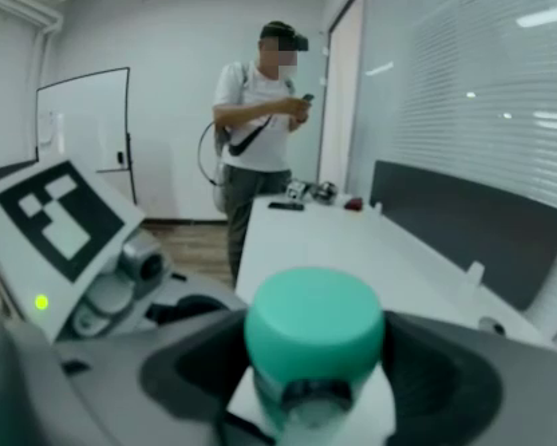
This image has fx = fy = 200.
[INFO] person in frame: yes
